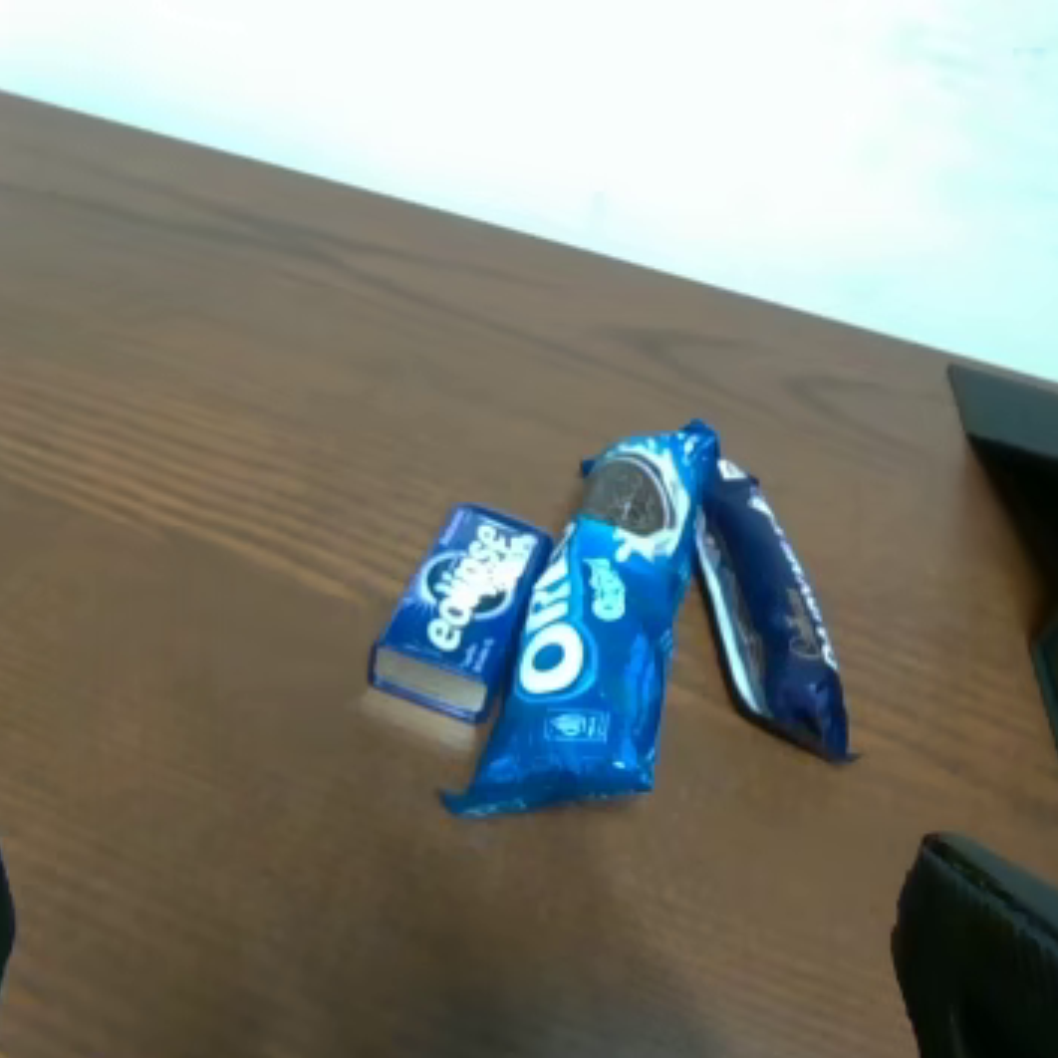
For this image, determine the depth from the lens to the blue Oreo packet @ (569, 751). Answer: 26.2 centimetres
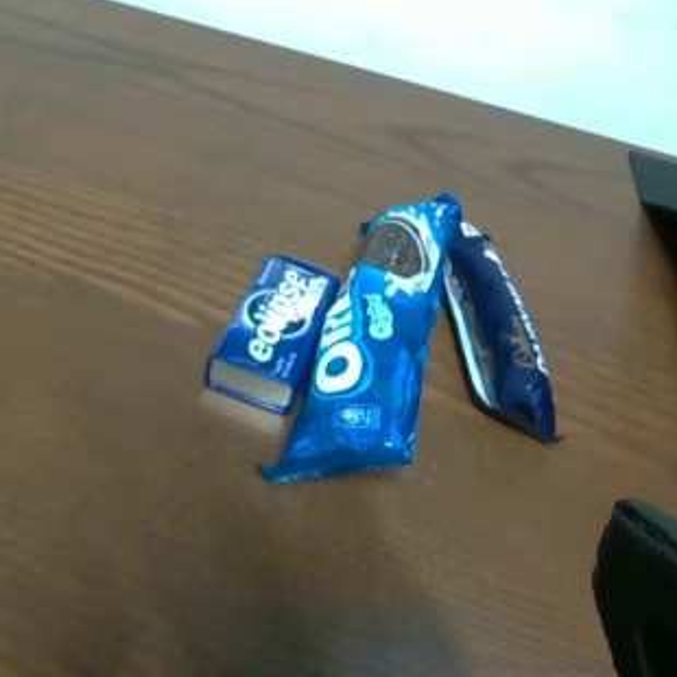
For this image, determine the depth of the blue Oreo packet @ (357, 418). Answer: 26.5 centimetres
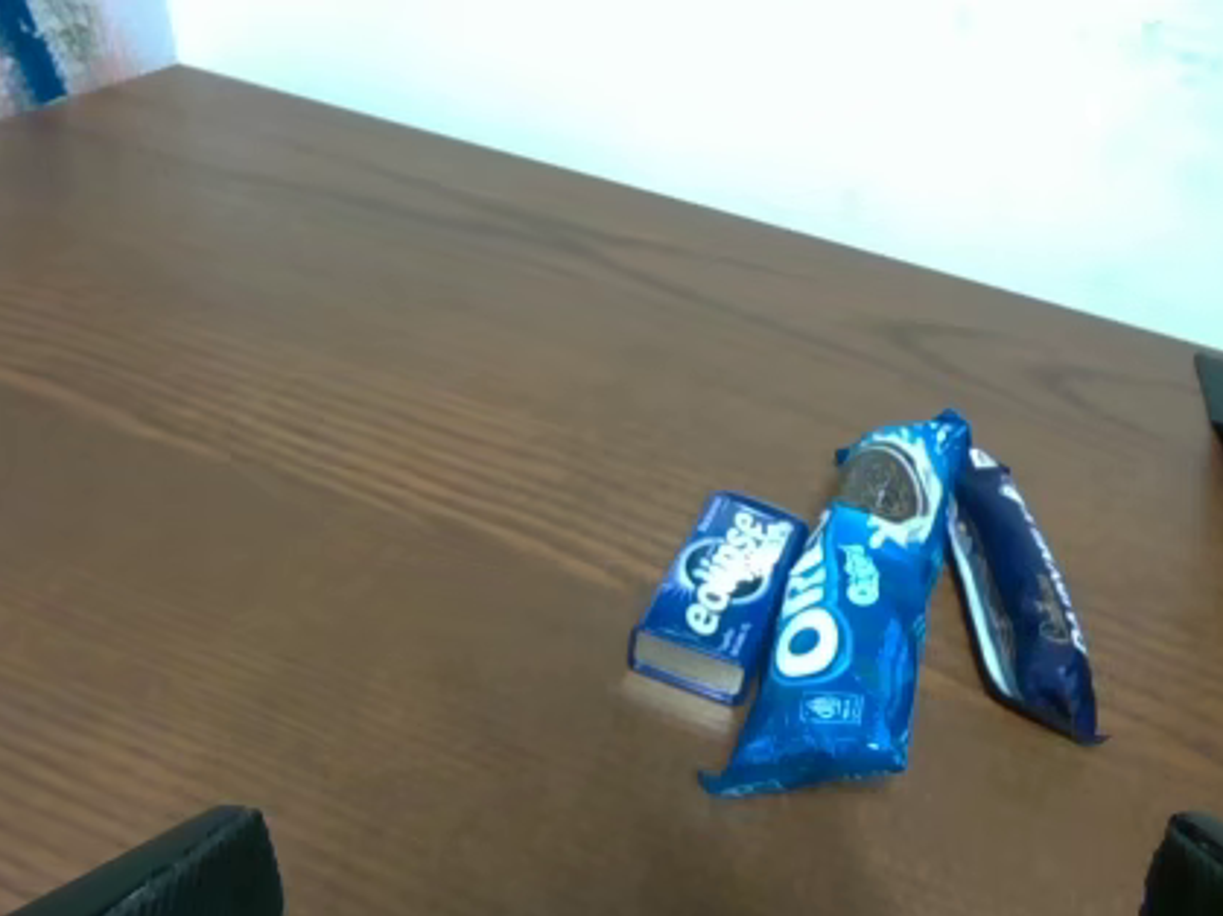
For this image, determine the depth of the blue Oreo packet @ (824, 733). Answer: 26.2 centimetres
